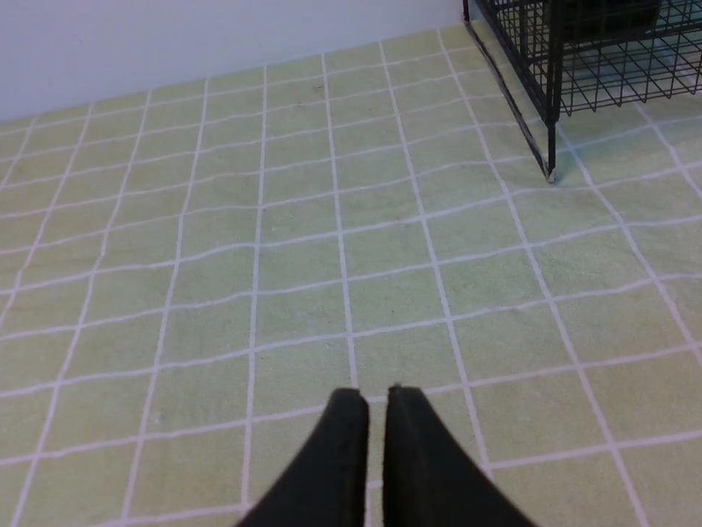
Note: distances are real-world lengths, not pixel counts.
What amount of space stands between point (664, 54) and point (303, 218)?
0.952 ft

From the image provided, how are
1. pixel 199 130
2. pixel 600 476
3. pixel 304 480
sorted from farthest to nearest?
pixel 199 130 → pixel 600 476 → pixel 304 480

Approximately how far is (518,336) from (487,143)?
165 mm

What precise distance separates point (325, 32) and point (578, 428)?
0.397 m

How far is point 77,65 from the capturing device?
0.540 m

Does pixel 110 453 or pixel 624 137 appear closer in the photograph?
pixel 110 453

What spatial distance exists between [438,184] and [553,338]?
0.136 metres

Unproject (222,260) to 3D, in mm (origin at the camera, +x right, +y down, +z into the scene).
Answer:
(-73, -1, 376)

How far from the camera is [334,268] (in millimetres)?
356

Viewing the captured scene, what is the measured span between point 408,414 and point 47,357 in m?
0.288

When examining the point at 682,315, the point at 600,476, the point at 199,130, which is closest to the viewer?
the point at 600,476

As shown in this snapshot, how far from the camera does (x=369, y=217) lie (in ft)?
1.266

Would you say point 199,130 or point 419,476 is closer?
point 419,476

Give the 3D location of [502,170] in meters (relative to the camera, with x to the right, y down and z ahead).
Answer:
(0.092, -0.057, 0.401)

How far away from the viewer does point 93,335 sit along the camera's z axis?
0.345 m

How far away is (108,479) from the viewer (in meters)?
0.278

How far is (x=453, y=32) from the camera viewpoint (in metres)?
0.552

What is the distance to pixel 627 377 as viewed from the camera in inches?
10.95

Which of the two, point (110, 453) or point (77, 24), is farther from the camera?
point (77, 24)

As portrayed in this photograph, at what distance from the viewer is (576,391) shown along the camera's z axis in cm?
27.6

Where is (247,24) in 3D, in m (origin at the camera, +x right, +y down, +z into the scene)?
(-0.083, -0.191, 0.534)

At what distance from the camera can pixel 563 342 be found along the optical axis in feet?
0.972

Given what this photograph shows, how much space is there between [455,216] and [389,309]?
8.0 cm
